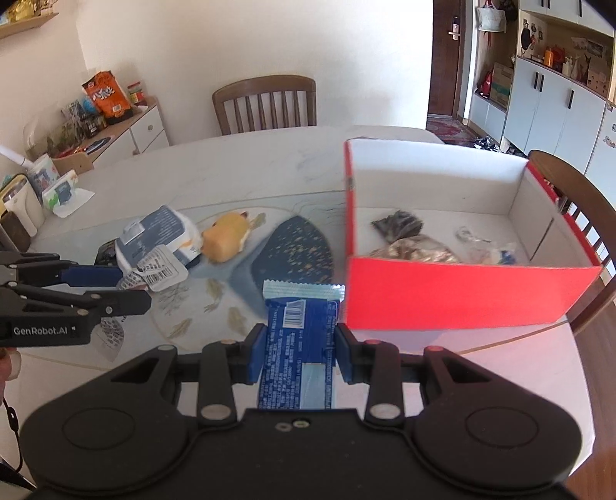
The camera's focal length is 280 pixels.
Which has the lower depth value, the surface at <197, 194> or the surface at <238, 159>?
The surface at <197, 194>

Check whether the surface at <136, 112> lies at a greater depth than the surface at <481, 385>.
Yep

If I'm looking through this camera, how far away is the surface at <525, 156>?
69.6 in

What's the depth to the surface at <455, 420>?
1.9 in

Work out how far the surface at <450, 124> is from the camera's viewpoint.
98.2 in

